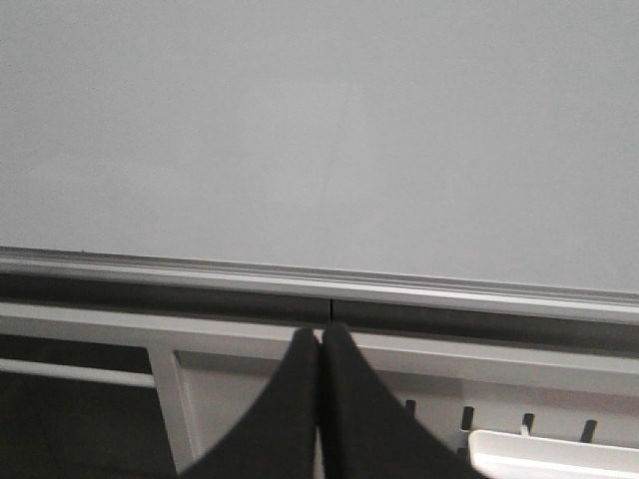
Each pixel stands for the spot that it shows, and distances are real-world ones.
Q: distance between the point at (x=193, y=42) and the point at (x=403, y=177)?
Approx. 13.5 cm.
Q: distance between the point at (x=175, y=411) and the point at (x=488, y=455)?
Approx. 23.8 cm.
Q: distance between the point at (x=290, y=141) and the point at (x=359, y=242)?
Approx. 7.6 cm.
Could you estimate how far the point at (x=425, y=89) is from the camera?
Approx. 25.6 cm.
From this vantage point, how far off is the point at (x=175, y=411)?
Approx. 38.6 cm.
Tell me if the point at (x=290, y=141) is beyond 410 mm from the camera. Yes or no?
No.
